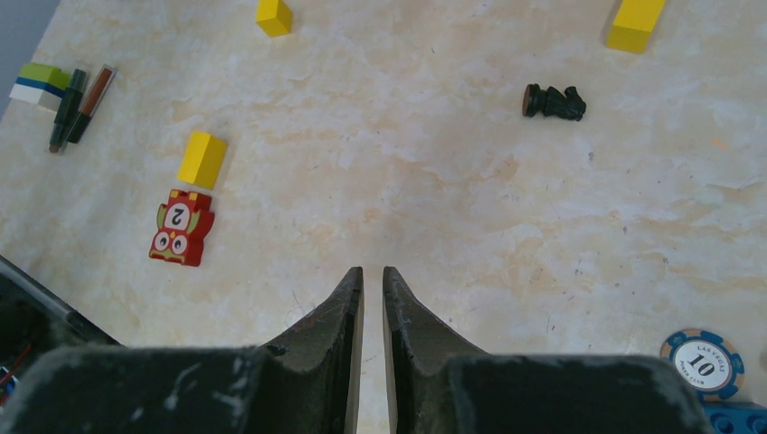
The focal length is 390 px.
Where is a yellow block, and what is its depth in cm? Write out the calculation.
Pixel: (206, 148)
Edges: (193, 185), (211, 134)
Apparent size = √((211 - 193)² + (185 - 134)²) = 54 px
True size ≈ 5.1 cm
Depth = focal length × true size / apparent size = 390 × 5.1 / 54 = 36.8 cm
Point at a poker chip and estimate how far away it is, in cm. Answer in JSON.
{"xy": [704, 356], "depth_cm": 22.8}
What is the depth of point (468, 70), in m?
0.321
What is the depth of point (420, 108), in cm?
32.9
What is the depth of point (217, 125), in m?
0.403
